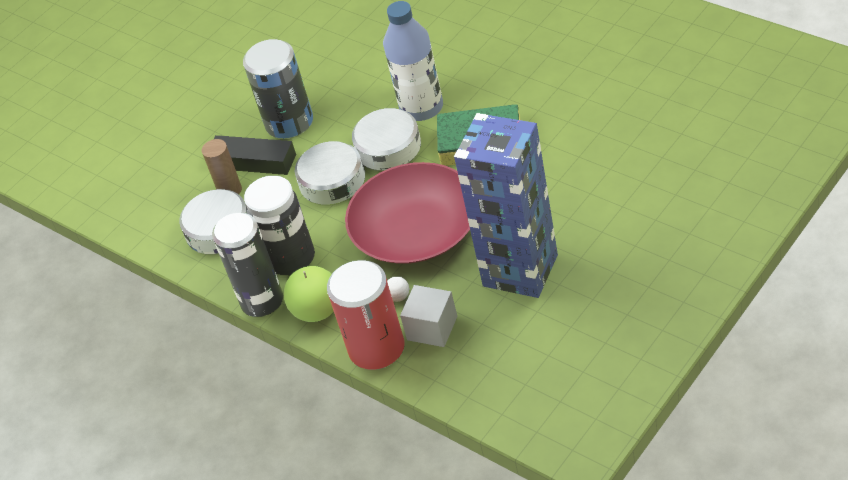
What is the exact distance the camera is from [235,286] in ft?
5.949

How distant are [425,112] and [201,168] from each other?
0.991ft

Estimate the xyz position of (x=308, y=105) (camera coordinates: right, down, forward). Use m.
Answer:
(-0.151, -0.176, 2.039)

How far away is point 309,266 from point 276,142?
0.831ft

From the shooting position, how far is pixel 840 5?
10.320 ft

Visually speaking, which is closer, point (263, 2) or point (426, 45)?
point (426, 45)

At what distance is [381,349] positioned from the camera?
1.741 meters

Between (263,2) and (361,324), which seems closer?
(361,324)

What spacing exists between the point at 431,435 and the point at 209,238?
0.831 metres

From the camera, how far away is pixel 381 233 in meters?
1.902

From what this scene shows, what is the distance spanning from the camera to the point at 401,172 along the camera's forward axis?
1935 mm

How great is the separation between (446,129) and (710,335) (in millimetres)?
450

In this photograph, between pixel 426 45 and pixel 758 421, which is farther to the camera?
pixel 758 421

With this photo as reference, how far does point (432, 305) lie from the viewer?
1758 millimetres

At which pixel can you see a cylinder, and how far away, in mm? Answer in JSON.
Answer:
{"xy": [221, 166], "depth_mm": 1949}

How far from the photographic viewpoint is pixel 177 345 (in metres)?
2.844

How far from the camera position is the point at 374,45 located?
7.032 ft

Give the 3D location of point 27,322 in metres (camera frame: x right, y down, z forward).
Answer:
(-0.749, 0.156, 2.945)

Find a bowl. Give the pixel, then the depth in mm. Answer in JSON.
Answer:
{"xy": [408, 213], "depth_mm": 1917}
